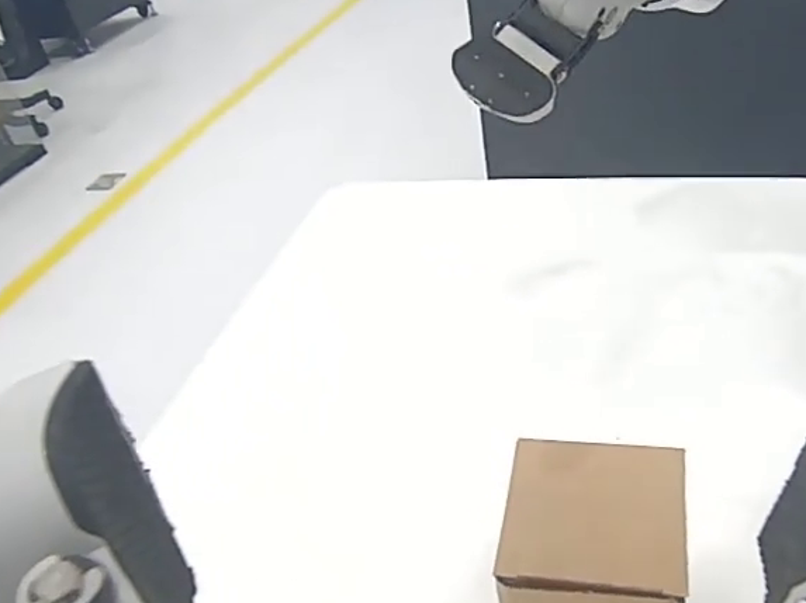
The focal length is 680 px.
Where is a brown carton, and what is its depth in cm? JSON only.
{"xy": [590, 568], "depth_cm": 28.5}
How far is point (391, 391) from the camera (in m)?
0.502
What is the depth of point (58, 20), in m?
3.707
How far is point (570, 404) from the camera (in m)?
0.467
